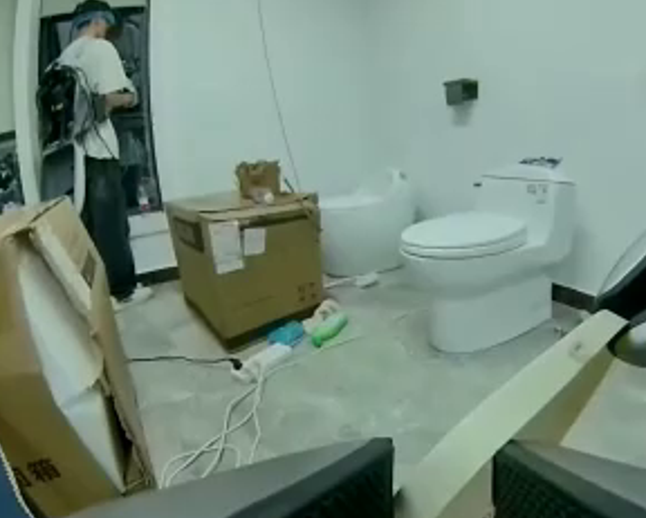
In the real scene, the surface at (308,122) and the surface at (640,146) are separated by 2.20 metres, point to point.
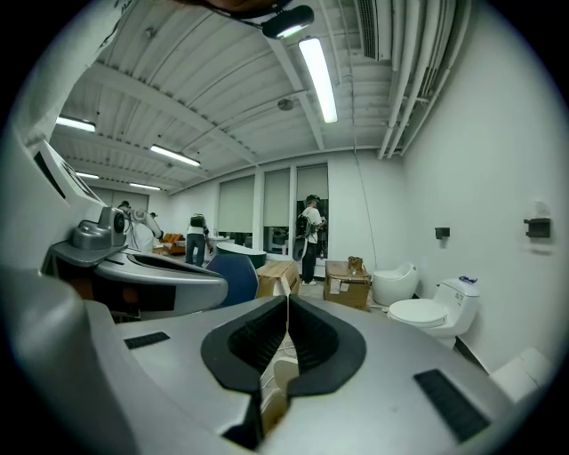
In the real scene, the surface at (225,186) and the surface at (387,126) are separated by 4.43 metres, point to point.
